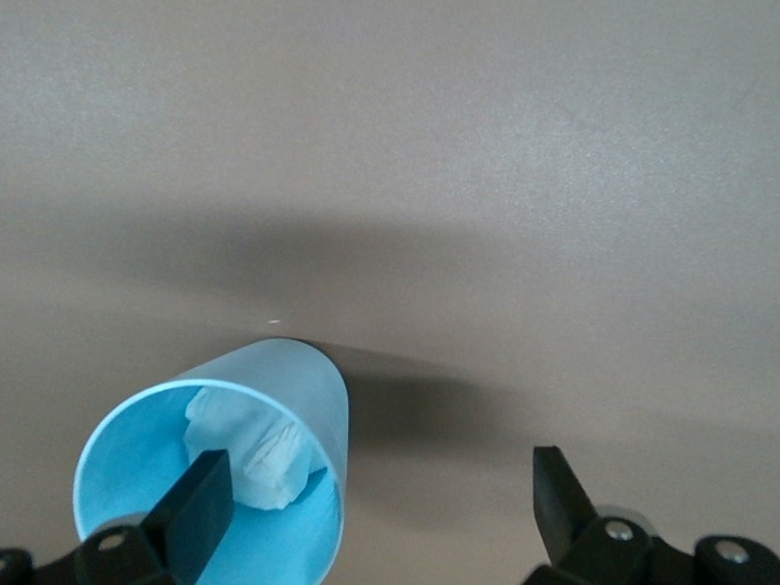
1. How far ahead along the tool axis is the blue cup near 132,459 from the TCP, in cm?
1.2cm
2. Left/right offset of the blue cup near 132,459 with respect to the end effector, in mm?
87mm to the left
